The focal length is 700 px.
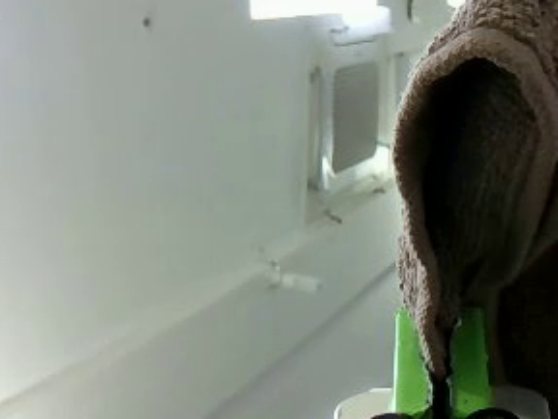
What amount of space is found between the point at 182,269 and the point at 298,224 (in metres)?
0.748

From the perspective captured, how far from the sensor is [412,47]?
3.723 metres

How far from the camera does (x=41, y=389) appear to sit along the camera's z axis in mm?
1959

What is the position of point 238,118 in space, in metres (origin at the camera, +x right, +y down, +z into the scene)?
(-0.151, -0.333, 2.579)

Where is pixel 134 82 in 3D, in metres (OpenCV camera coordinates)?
(-0.449, -0.387, 2.113)

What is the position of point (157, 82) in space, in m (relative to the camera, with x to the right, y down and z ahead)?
(-0.390, -0.402, 2.196)

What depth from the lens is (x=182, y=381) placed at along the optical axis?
8.201 ft

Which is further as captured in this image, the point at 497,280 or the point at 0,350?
the point at 0,350

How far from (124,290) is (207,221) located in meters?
0.440

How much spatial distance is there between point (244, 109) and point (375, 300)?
4.958ft

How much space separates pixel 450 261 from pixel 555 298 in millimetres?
25

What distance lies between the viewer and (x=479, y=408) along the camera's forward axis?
0.346 ft

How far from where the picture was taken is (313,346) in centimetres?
321.5

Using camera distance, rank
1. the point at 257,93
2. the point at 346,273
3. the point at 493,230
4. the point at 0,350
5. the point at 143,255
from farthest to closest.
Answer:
1. the point at 346,273
2. the point at 257,93
3. the point at 143,255
4. the point at 0,350
5. the point at 493,230

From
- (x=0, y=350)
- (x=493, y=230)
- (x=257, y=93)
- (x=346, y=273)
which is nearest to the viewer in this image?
(x=493, y=230)

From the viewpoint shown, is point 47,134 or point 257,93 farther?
point 257,93

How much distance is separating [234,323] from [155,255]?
55.9 cm

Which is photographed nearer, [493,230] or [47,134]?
[493,230]

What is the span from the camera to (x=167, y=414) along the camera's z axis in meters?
2.448

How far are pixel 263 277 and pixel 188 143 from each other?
2.381ft

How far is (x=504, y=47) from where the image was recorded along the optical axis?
0.102m

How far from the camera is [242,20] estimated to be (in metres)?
2.504

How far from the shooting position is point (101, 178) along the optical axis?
6.760ft
